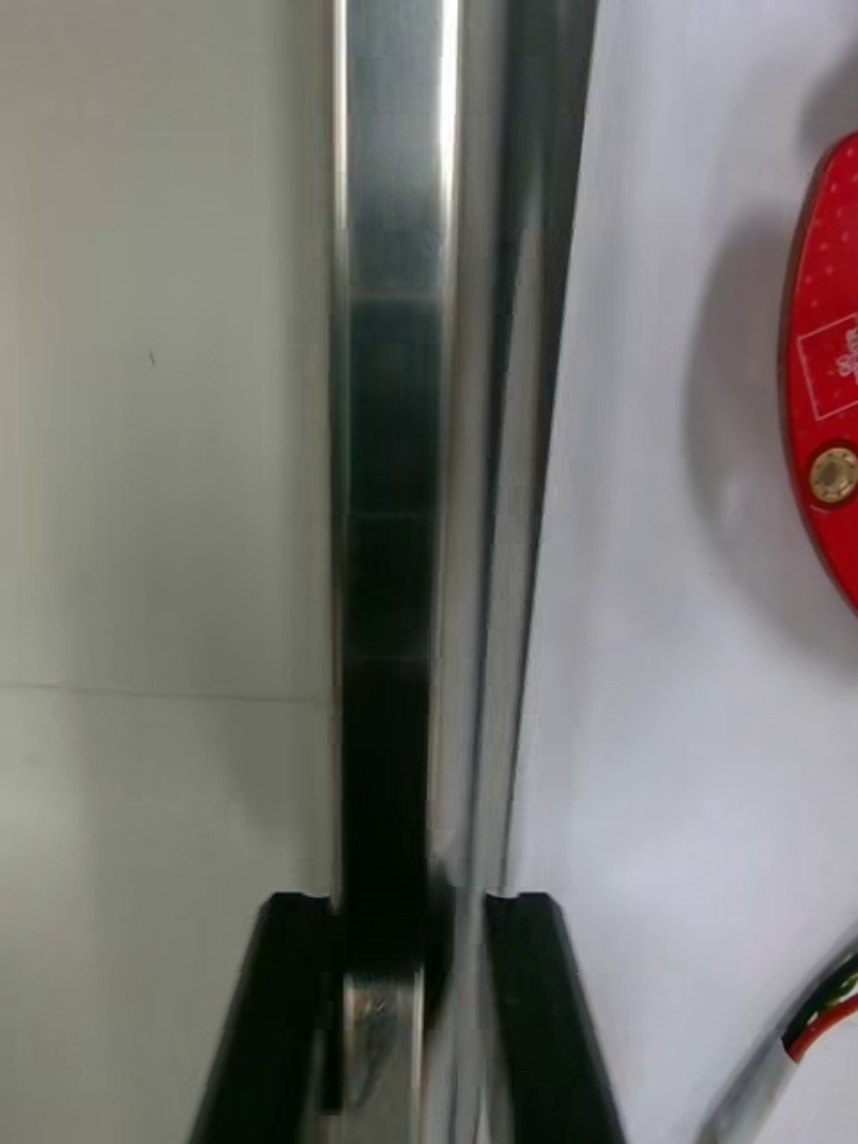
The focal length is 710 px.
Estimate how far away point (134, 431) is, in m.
0.094
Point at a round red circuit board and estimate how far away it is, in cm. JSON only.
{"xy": [821, 308], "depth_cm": 7.2}
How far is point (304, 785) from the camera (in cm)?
11.0
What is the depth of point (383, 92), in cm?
6.6
